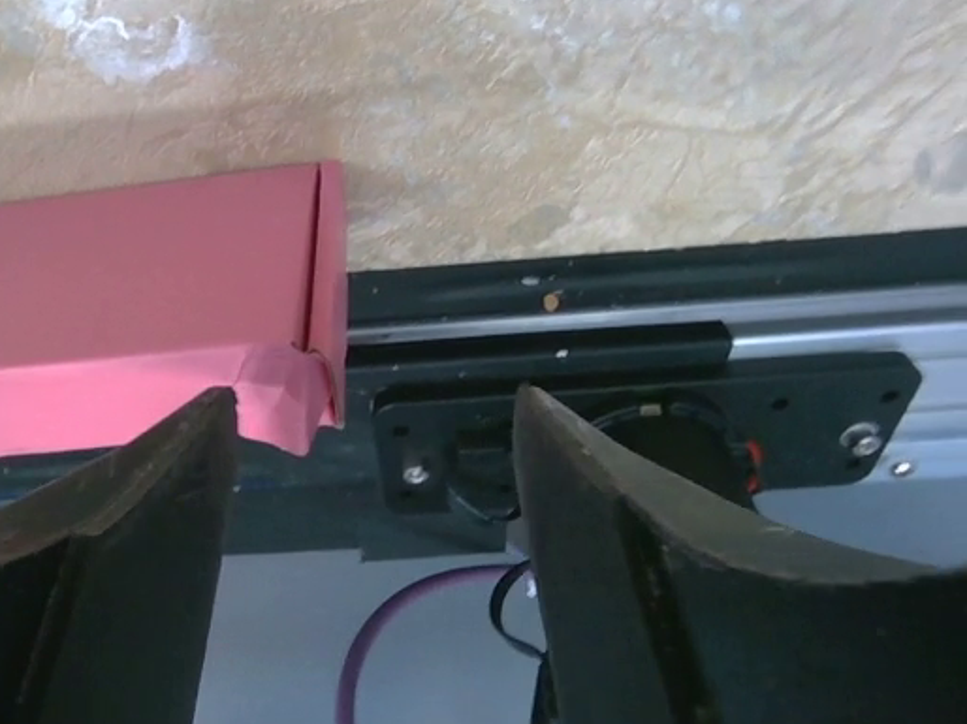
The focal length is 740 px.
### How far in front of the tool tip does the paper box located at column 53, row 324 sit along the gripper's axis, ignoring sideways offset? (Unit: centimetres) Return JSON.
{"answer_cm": 2.4}

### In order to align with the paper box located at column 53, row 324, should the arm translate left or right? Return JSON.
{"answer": "left"}

